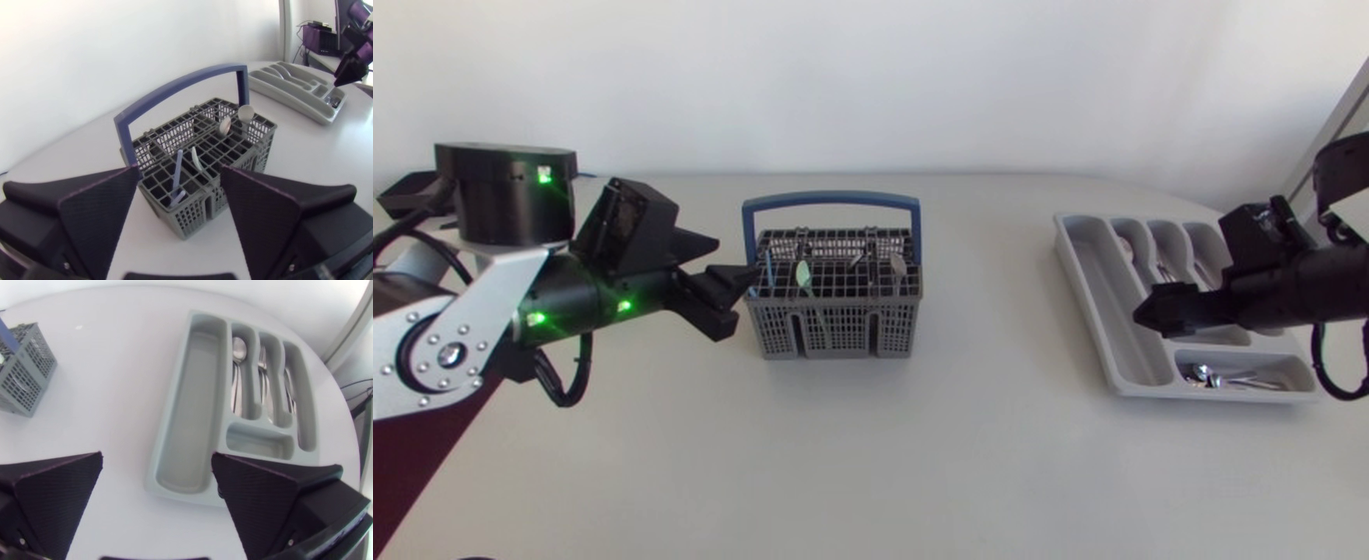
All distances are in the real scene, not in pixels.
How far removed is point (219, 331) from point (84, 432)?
334 mm

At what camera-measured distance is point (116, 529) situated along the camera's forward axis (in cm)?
20.1

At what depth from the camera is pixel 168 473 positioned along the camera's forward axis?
0.246 m

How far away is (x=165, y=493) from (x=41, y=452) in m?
0.220

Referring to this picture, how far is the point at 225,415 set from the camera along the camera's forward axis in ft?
0.808

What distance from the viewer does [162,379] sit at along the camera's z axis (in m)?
0.310

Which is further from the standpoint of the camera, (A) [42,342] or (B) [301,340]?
(B) [301,340]

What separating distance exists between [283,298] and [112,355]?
632 millimetres

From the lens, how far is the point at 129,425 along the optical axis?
26.7 centimetres

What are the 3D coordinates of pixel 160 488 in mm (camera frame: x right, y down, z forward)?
(-30, 85, 208)

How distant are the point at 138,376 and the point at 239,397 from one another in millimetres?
189

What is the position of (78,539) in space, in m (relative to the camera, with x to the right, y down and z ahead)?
(-0.149, 0.183, 0.182)

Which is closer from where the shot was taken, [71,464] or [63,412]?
[71,464]

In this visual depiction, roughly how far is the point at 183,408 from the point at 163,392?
4.5 centimetres

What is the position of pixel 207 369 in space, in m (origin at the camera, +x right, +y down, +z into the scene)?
(0.042, -0.096, 0.333)

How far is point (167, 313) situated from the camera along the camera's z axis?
1.317 ft

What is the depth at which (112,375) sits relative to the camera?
30.1 centimetres

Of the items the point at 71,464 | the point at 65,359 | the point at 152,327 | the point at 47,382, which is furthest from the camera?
the point at 152,327

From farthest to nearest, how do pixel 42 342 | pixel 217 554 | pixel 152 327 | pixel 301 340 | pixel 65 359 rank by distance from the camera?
pixel 301 340 → pixel 152 327 → pixel 65 359 → pixel 42 342 → pixel 217 554

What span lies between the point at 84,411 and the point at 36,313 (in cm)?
53.0

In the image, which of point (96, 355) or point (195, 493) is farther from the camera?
point (96, 355)

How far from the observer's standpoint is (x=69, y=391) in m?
0.275

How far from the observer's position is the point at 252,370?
321 mm
